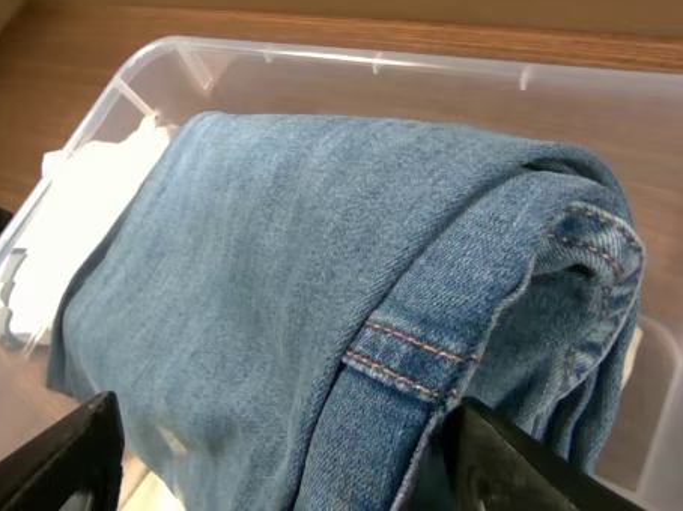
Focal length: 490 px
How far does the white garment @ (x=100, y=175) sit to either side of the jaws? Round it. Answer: Left: 4 inches.
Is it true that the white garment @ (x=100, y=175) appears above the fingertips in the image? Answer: Yes.
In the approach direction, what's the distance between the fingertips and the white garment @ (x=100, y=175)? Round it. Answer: 6 inches.
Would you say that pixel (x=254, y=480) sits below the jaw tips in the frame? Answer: Yes.
